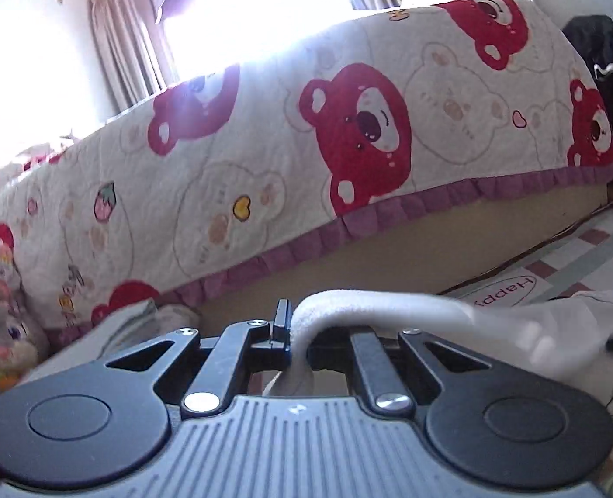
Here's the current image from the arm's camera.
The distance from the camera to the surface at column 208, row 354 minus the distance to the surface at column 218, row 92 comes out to -0.440m.
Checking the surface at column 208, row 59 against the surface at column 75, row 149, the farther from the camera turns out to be the surface at column 208, row 59.
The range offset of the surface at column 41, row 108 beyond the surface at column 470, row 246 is 0.693m.
